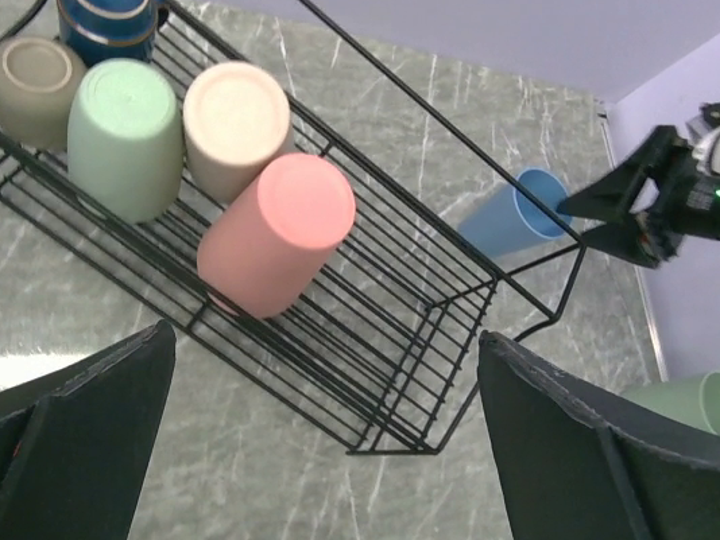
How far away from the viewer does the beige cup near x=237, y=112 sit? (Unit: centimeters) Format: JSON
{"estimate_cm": 30.3}
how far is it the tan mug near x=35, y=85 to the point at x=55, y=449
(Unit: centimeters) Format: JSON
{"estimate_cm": 32.4}
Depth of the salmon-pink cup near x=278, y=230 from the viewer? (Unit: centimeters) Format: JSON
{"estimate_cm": 29.4}
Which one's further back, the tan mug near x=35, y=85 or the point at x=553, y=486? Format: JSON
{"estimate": "tan mug near x=35, y=85"}
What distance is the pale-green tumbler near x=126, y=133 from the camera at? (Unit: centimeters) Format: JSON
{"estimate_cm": 29.6}
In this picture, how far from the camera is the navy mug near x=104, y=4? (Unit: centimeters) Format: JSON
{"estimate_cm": 33.6}
